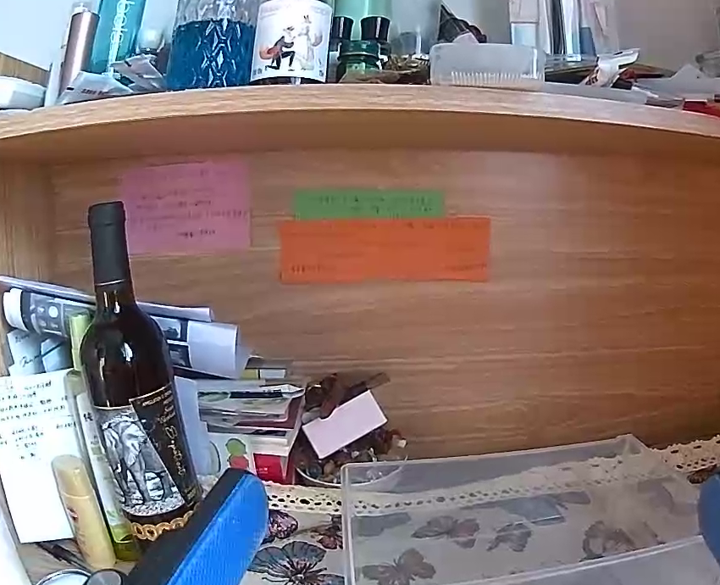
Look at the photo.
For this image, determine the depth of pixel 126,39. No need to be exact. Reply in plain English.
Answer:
From where the picture was taken, pixel 126,39 is about 0.37 m away.
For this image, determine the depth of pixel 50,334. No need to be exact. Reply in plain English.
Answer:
From where the picture was taken, pixel 50,334 is about 0.39 m away.
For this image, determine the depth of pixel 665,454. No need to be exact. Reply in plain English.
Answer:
From where the picture was taken, pixel 665,454 is about 0.45 m away.
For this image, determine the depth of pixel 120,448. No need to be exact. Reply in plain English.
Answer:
From where the picture was taken, pixel 120,448 is about 0.33 m away.
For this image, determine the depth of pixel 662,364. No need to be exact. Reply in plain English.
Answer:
From where the picture was taken, pixel 662,364 is about 0.52 m away.
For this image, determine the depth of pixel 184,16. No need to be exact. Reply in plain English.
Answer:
From where the picture was taken, pixel 184,16 is about 0.30 m away.
